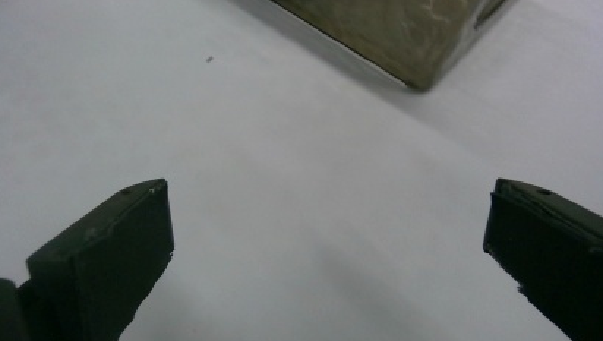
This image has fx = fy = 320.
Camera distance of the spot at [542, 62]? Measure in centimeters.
Approximately 22.3 cm.

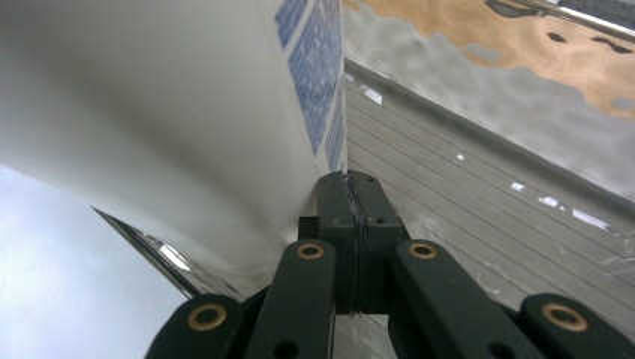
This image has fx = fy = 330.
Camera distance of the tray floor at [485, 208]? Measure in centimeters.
Approximately 16.4 cm.

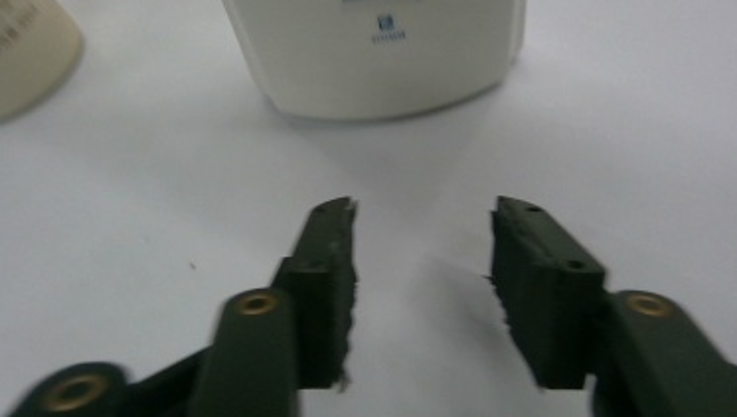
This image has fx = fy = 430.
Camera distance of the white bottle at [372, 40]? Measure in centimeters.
Approximately 13.3 cm.

